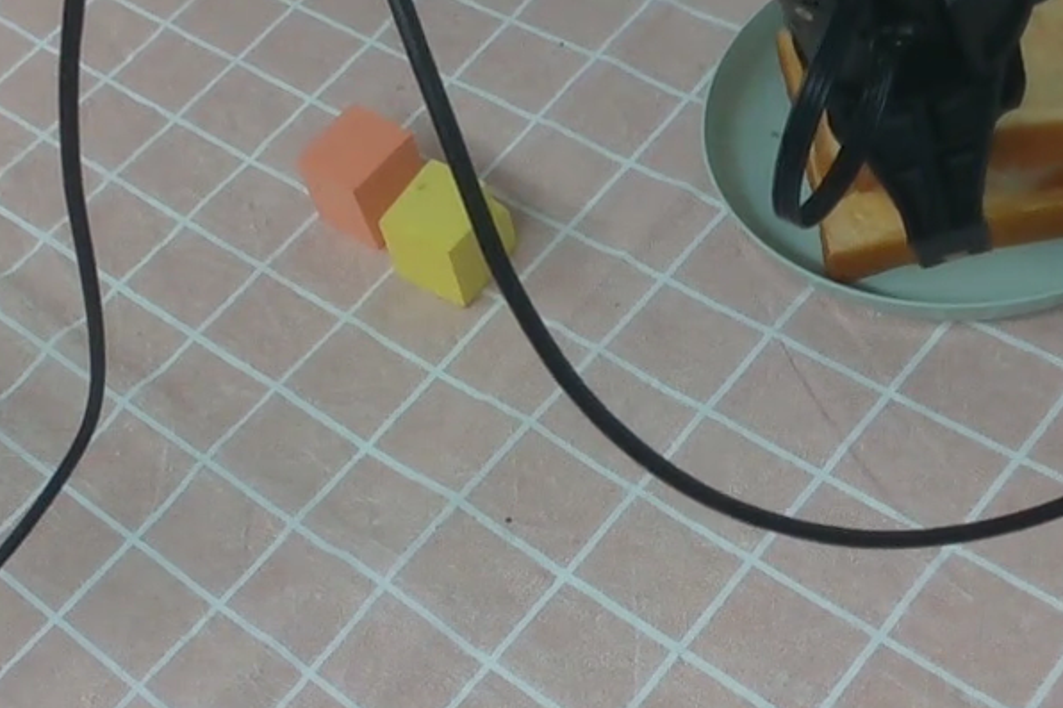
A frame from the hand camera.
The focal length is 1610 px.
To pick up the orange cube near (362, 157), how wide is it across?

1.6 in

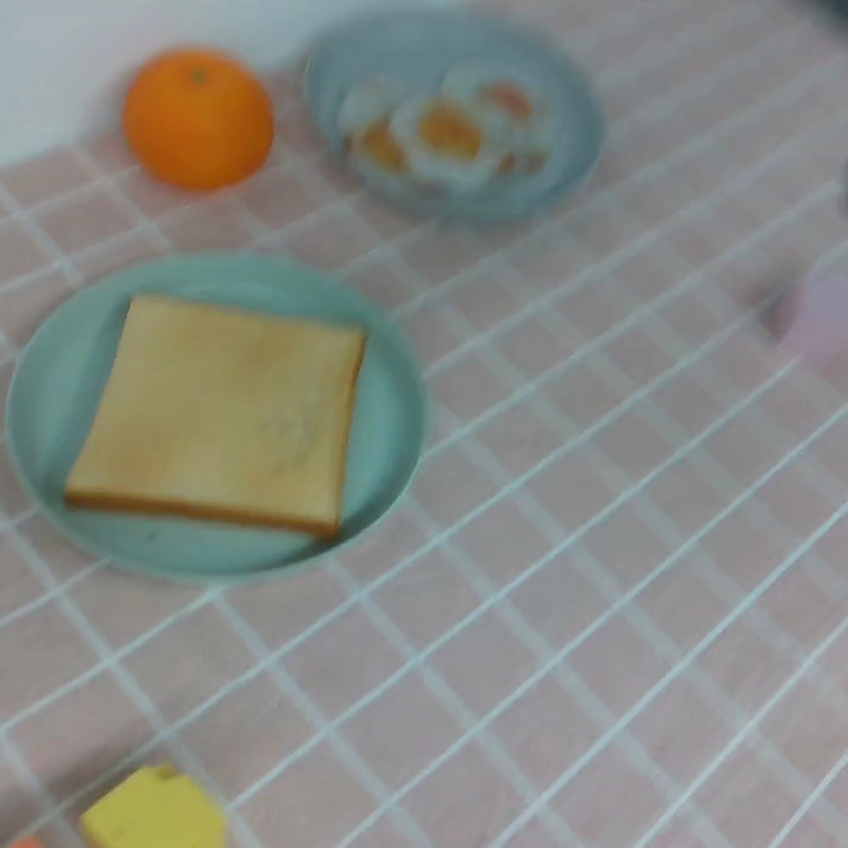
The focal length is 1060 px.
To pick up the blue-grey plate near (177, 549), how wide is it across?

7.8 in

